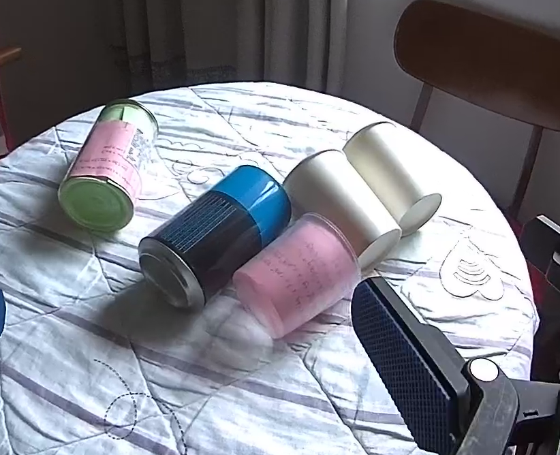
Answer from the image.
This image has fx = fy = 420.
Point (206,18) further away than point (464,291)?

Yes

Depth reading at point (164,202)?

Roughly 37.0 cm

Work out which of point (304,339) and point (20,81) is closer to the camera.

Point (304,339)

